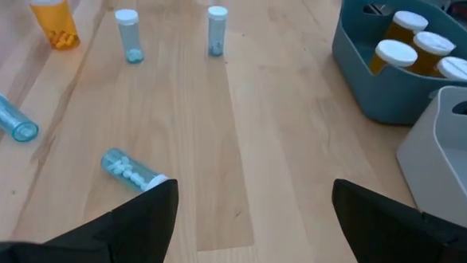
What move in the plane at right angles to the fingers makes the tool tip face the slim pale-blue medicine bottle at x=127, y=15 head-on (inches)?
Answer:
5.2 inches to the left, 3.6 inches up.
Along the gripper's pointing direction, how far is the fingertip plane from the slim pale-blue medicine bottle at x=127, y=15 (inches)?
Answer:
9.6 inches.
From the tips of the fingers, how far is it to the white bin at x=440, y=152 (inches)?
Answer:
8.1 inches.
Estimate the straight-line distance from the gripper tips to the orange bottle at x=52, y=12. Use inches.
Answer:
14.1 inches.
Q: lateral offset of the teal bin at x=392, y=92 from the end effector's fingertips. Use inches.
Answer:
6.5 inches to the right.
